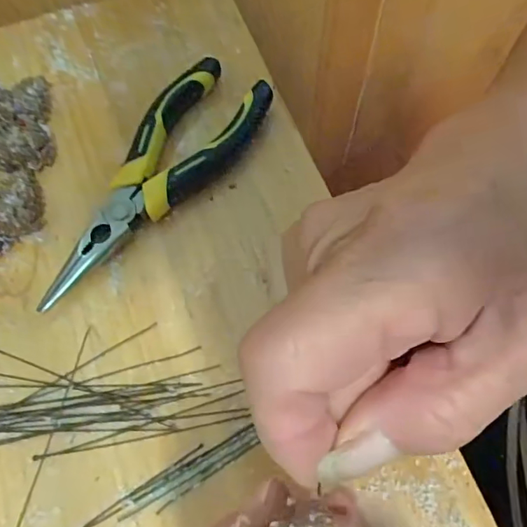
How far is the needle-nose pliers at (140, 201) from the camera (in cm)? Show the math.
Edges: (36, 309), (265, 80)
Real size across the line of sight ≈ 16.9 cm
Apparent size = √((265 - 36)² + (309 - 80)²) = 324 px
Focal length ≈ 490 px
Depth = focal length × real size / apparent size = 490 × 16.9 / 324 = 25.6 cm
